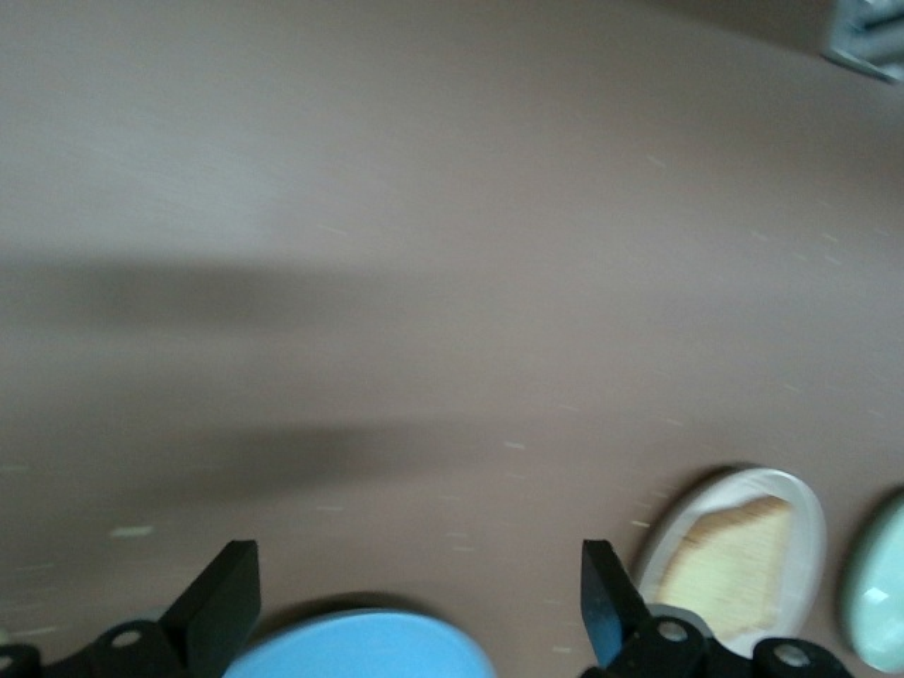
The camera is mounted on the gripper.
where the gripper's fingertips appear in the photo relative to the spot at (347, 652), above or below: above
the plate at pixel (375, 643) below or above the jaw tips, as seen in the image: below
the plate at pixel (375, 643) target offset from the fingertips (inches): 1.5 left / 4.9 down / 5.6 forward
